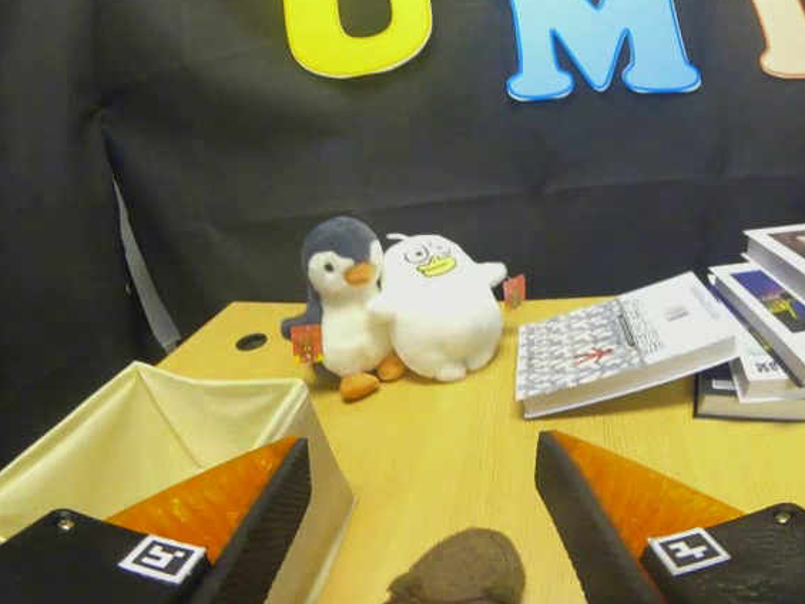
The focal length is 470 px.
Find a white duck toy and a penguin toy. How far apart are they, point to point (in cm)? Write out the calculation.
White duck toy: pixel (438, 306), depth ≈ 54.5 cm
Penguin toy: pixel (344, 304), depth ≈ 55.5 cm
Gap in the image plane ≈ 11.3 cm
Depth gap = 55.5 − 54.5 = 1.0 cm
Total distance = √(gap in the image plane² + depth gap²) = √(11.3² + 1.0²) = 11.3 cm
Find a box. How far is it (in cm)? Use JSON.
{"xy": [167, 428], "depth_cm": 36.9}
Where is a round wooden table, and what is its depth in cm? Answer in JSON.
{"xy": [466, 456], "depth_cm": 43.5}
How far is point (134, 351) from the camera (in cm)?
99.0
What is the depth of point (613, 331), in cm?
50.5
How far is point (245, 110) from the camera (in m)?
0.856
